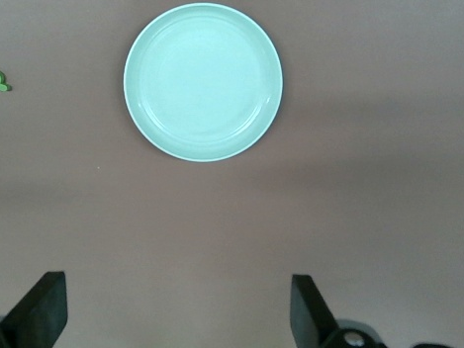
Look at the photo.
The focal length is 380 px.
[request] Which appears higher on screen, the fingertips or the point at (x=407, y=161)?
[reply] The point at (x=407, y=161).
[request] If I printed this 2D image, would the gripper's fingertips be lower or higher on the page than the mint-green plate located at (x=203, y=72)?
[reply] Lower.
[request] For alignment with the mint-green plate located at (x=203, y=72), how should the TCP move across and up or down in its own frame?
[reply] 0.9 cm to the right, 11.2 cm up.
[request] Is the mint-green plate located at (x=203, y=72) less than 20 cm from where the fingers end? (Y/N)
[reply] N.
